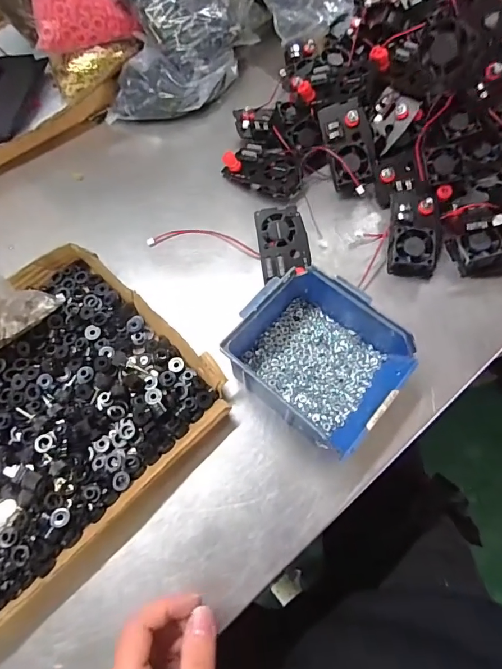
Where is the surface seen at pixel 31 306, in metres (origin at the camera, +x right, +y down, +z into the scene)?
(-0.218, -0.029, 0.414)

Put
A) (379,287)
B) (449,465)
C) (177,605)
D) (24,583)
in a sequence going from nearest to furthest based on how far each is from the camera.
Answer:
(177,605) < (24,583) < (379,287) < (449,465)

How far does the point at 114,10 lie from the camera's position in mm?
499

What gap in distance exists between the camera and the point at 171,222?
499 mm

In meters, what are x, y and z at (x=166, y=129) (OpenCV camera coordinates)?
(-0.112, -0.271, 0.541)

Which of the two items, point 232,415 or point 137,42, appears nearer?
point 232,415

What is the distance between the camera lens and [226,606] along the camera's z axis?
0.342 meters

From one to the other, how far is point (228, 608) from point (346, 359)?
23.3cm

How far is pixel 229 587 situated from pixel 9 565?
0.178 m

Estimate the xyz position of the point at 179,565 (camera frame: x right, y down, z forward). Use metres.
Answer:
(-0.059, 0.190, 0.356)

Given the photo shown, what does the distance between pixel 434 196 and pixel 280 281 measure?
22.5 centimetres

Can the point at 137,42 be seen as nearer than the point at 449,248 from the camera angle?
No

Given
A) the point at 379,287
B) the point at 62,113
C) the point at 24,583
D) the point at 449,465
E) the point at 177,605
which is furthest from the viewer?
the point at 449,465

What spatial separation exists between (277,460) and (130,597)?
160mm

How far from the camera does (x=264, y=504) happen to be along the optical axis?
0.372 m

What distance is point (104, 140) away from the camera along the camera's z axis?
53.7cm

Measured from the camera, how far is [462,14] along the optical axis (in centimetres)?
32.7

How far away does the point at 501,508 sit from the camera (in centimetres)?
108.3

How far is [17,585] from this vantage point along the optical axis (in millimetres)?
339

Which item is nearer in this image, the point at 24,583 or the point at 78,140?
the point at 24,583

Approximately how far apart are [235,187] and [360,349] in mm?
252

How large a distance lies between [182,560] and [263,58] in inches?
31.42

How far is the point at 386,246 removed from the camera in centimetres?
46.0
